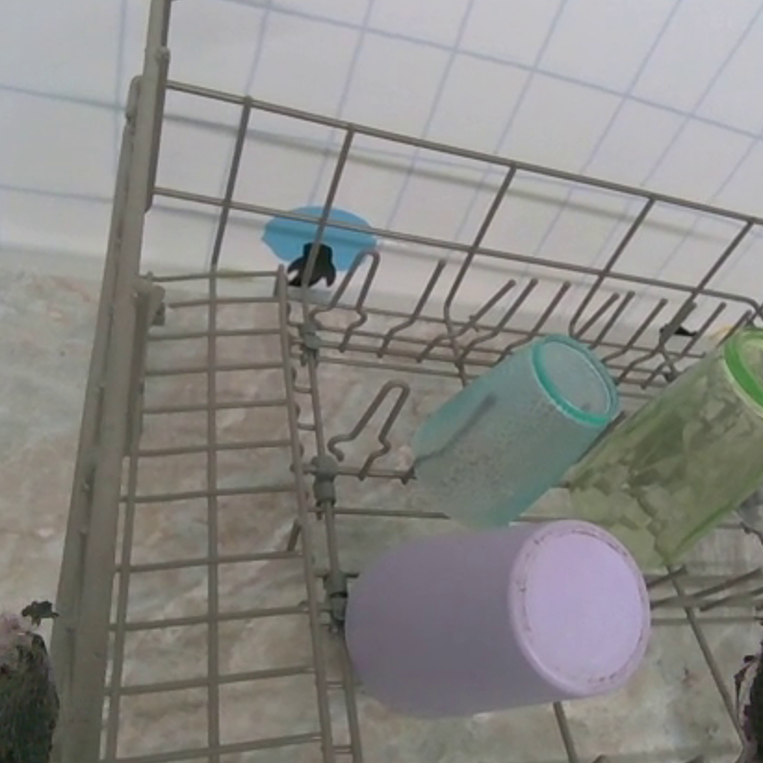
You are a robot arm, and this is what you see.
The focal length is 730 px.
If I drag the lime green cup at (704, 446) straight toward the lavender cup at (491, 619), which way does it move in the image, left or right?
left
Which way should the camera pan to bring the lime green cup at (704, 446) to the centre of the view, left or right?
right
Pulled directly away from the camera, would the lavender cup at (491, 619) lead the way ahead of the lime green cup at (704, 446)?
no
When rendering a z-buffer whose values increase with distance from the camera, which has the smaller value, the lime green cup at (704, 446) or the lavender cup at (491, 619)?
the lavender cup
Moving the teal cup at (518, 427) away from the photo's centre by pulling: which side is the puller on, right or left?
right
